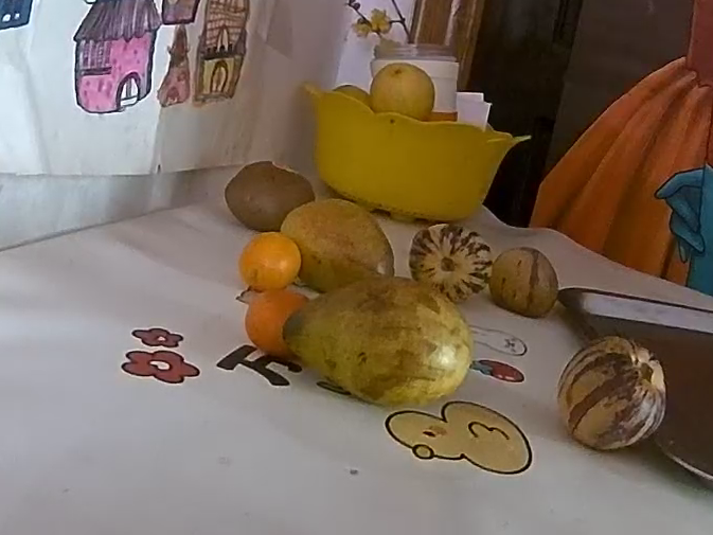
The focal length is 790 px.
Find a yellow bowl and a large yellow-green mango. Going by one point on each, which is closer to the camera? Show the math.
Yellow bowl: at (399, 160), depth ~ 66.5 cm
Large yellow-green mango: at (379, 355), depth ~ 30.2 cm
Depths: 30.2 < 66.5
Closer to the camera: large yellow-green mango
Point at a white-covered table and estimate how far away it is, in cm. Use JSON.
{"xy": [78, 487], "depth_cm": 22.8}
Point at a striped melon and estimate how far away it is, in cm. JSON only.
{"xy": [609, 392], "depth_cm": 31.0}
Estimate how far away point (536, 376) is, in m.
0.41
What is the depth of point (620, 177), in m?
0.97
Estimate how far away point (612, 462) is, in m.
0.32
